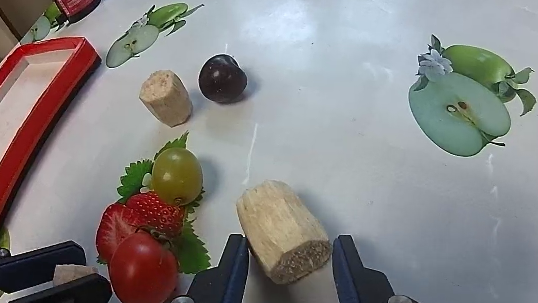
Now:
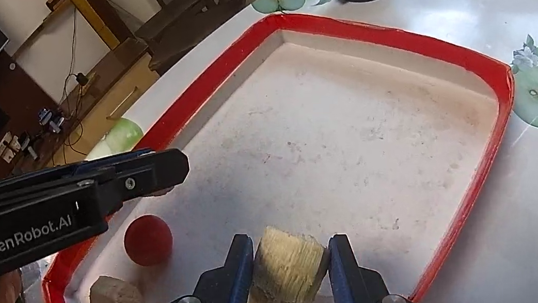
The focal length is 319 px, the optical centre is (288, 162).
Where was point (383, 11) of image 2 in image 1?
[83, 24]
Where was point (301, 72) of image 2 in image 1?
[26, 80]
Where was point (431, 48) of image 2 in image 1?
[64, 44]
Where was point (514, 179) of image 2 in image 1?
[84, 105]
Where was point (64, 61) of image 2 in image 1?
out of view
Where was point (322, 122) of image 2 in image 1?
[21, 106]
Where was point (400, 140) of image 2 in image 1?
hidden
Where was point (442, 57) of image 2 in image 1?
[69, 47]
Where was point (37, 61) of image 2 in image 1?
out of view
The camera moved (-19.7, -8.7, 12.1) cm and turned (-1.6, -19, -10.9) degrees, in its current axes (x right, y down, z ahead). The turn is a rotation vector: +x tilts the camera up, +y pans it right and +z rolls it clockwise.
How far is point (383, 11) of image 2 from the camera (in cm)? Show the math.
In image 1: (83, 24)
Lens distortion: too large to triangulate
Estimated depth ≈ 25.7 cm
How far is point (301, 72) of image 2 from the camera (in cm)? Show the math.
In image 1: (26, 80)
Lens distortion: too large to triangulate
Estimated depth ≈ 24.0 cm
